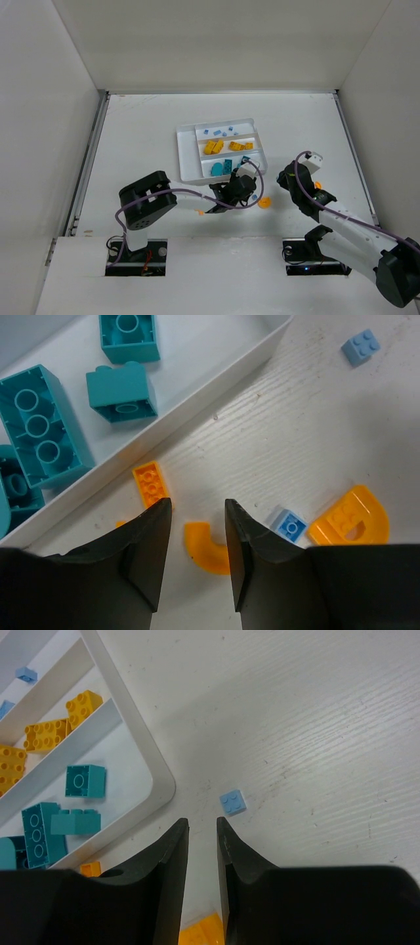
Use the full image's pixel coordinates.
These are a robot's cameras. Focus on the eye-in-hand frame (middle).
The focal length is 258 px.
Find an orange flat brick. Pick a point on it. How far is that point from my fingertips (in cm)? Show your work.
Where the fingertips would meet: at (201, 504), depth ~ 14.9 cm
Orange flat brick: at (152, 482), depth ~ 16.0 cm
Ahead = object depth - fingertip depth = 16.0 - 14.9 = 1.1 cm
Right of the fingertips ~ -3.1 cm
Down from the fingertips ~ -1.2 cm
Distance = sqrt(ahead**2 + right**2 + down**2) = sqrt(1.1**2 + (-3.1)**2 + (-1.2)**2) = 3.5 cm
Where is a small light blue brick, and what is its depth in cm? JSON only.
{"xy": [289, 525], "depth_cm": 15.8}
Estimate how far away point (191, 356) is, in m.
0.170
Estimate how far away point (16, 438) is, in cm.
14.1
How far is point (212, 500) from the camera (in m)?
0.168
